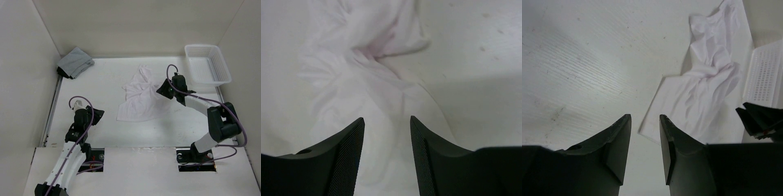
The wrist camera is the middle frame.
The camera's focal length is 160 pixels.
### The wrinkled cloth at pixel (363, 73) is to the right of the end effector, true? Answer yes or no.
No

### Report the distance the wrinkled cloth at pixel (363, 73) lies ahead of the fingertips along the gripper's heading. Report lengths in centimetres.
10.0

